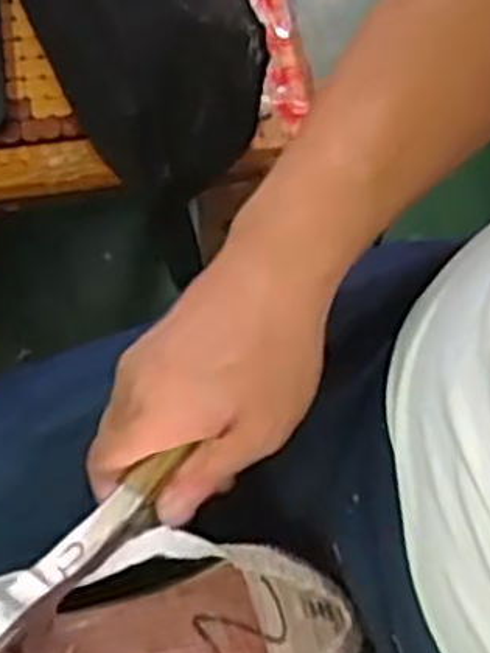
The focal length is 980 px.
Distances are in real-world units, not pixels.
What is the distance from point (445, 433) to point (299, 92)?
0.394m

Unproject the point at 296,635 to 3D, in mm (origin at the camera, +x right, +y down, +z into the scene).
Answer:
(23, 139, 452)

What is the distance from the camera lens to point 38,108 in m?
0.678

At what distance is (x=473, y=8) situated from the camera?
42.6 centimetres

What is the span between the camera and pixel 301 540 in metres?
0.502

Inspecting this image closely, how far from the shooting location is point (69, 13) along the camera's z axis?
0.647m

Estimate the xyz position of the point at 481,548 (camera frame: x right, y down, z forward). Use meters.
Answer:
(0.083, 0.078, 0.355)

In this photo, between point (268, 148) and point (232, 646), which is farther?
point (268, 148)

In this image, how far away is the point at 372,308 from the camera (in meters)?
0.510

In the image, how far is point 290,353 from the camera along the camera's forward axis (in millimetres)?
406

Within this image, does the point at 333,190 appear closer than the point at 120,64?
Yes

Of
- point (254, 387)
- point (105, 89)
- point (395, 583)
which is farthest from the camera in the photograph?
point (105, 89)

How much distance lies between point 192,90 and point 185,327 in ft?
0.962

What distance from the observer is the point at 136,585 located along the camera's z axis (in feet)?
1.403

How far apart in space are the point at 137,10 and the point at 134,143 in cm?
9.2

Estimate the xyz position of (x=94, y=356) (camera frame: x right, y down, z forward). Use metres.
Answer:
(-0.084, 0.017, 0.545)

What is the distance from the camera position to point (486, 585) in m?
0.355

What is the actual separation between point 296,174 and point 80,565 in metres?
0.180

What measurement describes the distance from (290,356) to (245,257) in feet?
0.148

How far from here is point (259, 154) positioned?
0.688 m

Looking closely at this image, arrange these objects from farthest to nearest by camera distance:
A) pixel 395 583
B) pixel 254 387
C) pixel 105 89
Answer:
pixel 105 89 → pixel 395 583 → pixel 254 387

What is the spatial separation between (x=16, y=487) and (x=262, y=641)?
0.163 meters
